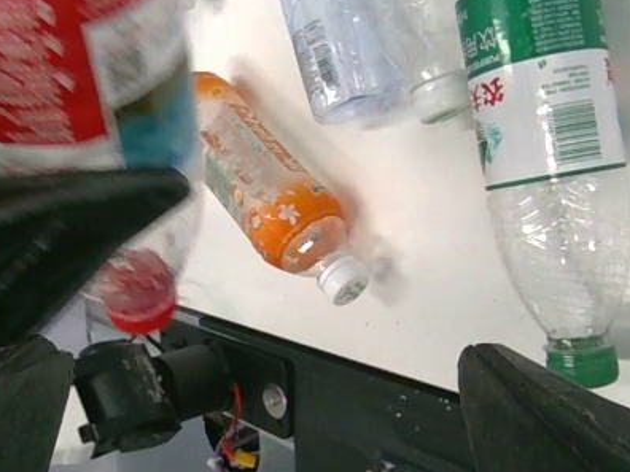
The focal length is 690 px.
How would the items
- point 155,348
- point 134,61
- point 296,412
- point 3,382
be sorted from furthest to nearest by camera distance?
point 155,348 > point 296,412 > point 134,61 > point 3,382

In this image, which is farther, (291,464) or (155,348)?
(155,348)

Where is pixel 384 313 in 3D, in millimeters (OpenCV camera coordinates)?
(47, 54, 475)

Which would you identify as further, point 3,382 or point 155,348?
point 155,348

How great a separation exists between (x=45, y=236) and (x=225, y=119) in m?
0.327

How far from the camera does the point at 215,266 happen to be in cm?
62.1

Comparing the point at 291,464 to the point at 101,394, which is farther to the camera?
the point at 291,464

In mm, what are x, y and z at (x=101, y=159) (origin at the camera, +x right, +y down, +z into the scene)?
(-58, -20, 182)

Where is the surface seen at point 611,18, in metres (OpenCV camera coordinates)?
(0.140, -0.103, 0.338)

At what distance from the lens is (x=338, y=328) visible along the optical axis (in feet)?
1.675

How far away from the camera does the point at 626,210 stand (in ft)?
1.042

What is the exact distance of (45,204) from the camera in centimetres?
17.6

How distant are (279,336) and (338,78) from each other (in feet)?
0.790

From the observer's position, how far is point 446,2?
37.1 cm

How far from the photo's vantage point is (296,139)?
0.515m

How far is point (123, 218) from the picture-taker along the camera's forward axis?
19.4cm

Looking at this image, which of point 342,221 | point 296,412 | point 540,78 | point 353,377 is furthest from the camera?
point 296,412

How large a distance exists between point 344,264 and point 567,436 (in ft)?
1.134

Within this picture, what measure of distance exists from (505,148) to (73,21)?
218 mm

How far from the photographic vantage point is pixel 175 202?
20.1cm

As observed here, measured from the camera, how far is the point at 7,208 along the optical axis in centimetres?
17.0

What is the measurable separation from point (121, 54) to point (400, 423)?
0.372 metres

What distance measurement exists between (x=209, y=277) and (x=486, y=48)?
0.380 meters
